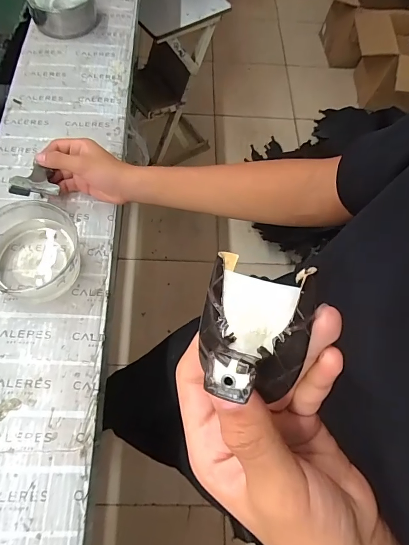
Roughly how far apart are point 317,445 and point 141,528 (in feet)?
3.689

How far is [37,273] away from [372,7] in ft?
7.294

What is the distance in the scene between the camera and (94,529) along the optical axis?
3.401 ft

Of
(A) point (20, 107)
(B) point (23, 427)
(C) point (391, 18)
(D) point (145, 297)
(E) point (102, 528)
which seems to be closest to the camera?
(B) point (23, 427)

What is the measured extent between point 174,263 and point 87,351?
1.006 m

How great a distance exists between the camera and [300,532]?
0.503 feet

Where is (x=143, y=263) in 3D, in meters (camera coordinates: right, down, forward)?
(-0.242, -0.036, 1.390)

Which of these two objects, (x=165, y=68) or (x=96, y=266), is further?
(x=165, y=68)

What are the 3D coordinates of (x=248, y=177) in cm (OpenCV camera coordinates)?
(5.4, -11.7, 43.7)

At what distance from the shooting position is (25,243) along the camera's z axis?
45.8 cm

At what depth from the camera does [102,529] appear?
1.043 m

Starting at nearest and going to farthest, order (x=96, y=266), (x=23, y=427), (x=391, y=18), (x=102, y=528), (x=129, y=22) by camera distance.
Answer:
1. (x=23, y=427)
2. (x=96, y=266)
3. (x=129, y=22)
4. (x=102, y=528)
5. (x=391, y=18)

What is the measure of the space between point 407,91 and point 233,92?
31.71 inches

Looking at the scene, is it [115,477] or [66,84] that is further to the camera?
[115,477]

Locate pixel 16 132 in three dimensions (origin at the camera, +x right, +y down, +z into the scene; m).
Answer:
(-0.297, -0.222, 0.538)

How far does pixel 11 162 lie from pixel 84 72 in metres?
0.219

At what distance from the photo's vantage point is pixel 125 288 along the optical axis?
132.8 centimetres

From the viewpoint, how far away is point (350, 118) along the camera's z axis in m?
1.645

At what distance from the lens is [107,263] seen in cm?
47.1

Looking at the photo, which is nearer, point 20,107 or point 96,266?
point 96,266

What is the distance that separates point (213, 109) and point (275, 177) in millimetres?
1530

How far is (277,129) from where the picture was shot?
5.872ft

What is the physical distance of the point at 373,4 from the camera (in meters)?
1.833
